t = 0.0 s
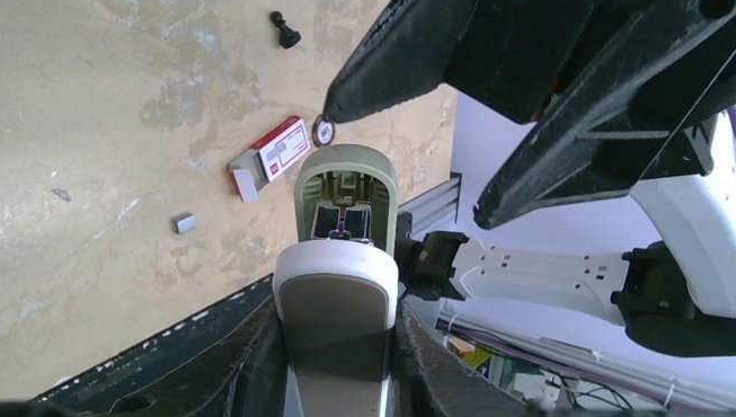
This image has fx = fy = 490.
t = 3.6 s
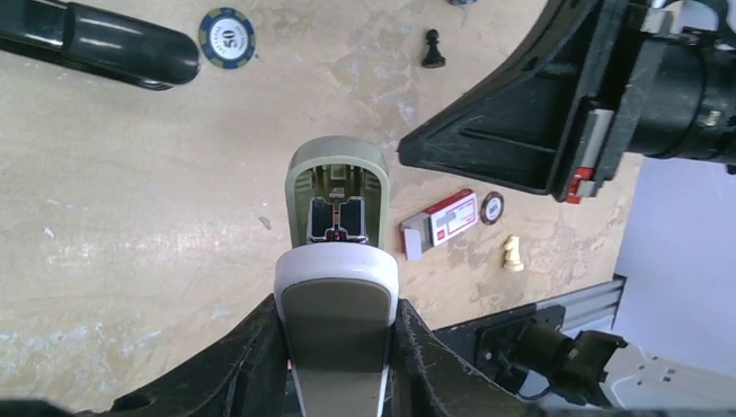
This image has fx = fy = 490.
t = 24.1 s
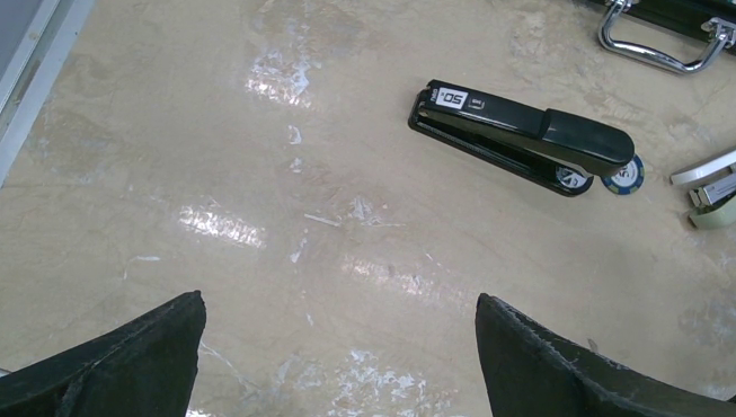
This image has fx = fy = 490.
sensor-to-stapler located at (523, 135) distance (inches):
13
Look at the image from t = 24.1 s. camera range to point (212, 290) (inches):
13
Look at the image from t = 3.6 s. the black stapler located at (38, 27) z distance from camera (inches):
9
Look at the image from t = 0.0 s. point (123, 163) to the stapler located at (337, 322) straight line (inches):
12
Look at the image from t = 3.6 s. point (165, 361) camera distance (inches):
14
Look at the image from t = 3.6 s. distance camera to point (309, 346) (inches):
5
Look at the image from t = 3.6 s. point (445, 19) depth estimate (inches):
18
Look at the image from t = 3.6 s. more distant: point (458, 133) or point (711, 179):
point (711, 179)
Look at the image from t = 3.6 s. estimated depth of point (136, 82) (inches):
12
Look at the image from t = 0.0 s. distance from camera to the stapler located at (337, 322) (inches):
5
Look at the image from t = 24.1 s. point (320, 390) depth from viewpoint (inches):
13
